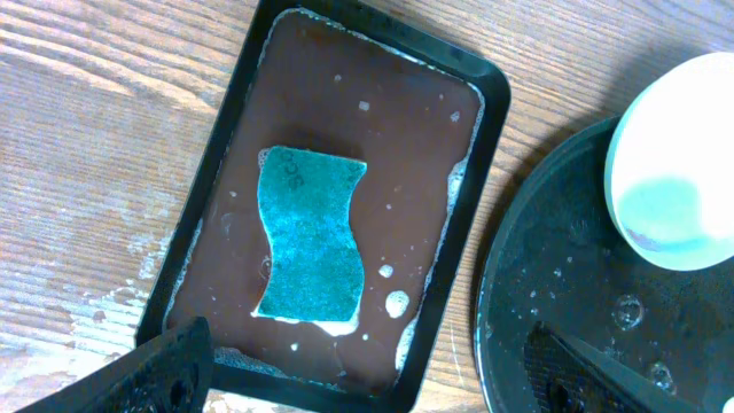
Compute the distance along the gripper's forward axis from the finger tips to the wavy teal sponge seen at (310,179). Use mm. About 162 mm
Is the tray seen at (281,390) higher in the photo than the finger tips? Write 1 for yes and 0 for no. 0
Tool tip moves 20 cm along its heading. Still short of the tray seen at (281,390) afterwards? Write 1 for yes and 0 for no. 0
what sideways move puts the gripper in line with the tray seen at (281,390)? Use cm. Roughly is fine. Left by 6 cm
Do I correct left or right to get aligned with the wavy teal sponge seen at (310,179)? Left
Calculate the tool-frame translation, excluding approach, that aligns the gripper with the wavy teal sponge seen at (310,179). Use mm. Left by 39 mm / down by 21 mm
